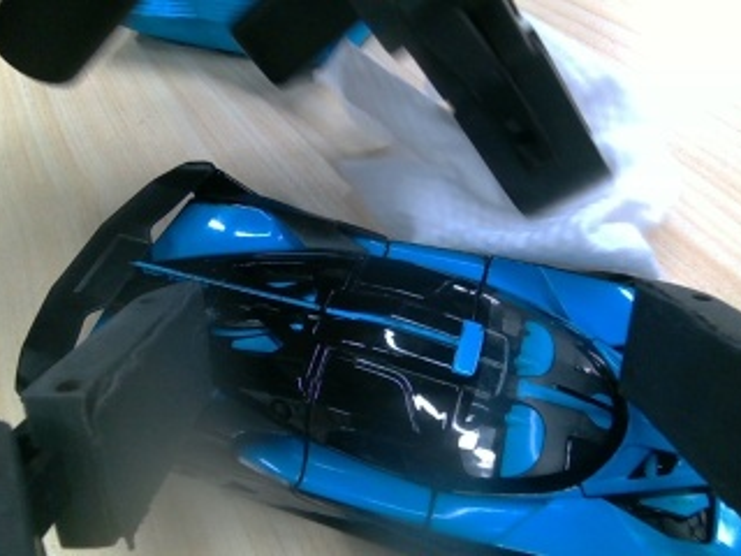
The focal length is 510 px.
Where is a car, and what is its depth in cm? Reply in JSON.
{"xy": [417, 411], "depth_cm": 9.1}
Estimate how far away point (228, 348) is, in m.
0.103
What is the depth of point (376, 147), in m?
0.177
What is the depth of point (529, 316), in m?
0.109
